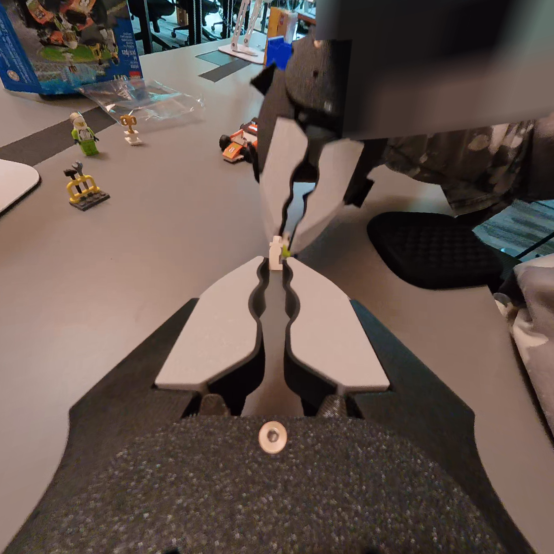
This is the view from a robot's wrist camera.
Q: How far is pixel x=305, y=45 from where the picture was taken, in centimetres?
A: 15.7 centimetres
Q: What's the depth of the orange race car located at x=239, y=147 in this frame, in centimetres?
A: 35.5 centimetres
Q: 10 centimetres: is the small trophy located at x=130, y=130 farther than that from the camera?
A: yes
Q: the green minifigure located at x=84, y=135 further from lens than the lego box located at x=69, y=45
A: no
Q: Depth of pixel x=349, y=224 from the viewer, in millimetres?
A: 325 millimetres
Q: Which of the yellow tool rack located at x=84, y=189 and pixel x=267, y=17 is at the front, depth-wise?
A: the yellow tool rack located at x=84, y=189
